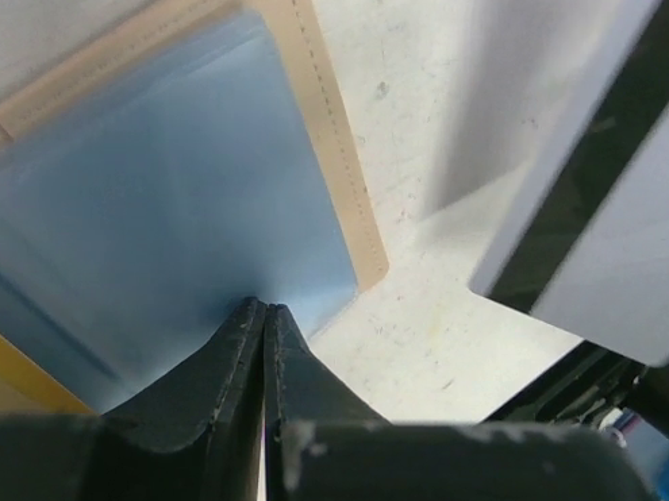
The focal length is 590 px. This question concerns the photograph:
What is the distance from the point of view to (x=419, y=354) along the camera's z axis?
225mm

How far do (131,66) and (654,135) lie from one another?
106 mm

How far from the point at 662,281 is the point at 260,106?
0.338 feet

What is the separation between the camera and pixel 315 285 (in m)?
0.16

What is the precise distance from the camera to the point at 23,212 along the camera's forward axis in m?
0.10

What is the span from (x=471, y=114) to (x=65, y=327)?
4.75 inches

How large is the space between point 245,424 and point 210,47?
0.07m

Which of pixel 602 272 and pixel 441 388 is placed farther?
pixel 441 388

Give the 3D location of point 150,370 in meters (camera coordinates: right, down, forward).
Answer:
(-0.044, 0.029, 0.137)

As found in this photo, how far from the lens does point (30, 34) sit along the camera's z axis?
0.09m

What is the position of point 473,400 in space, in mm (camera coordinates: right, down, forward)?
(65, 70, 281)

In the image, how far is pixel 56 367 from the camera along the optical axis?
0.391ft

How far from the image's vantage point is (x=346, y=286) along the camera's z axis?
0.551ft

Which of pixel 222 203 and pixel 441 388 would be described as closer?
pixel 222 203

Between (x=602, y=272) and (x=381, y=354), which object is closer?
(x=602, y=272)

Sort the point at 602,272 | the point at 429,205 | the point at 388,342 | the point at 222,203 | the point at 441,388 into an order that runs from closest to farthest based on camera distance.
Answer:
the point at 222,203
the point at 602,272
the point at 429,205
the point at 388,342
the point at 441,388

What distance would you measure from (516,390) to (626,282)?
6.92 inches

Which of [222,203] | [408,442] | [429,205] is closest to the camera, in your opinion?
[408,442]

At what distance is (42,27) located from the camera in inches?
3.57

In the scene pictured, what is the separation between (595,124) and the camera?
0.13 m

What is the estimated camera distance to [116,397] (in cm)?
13.5

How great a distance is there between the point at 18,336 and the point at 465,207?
13.6cm

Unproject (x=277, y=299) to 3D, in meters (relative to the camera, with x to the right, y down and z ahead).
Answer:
(-0.015, 0.013, 0.153)
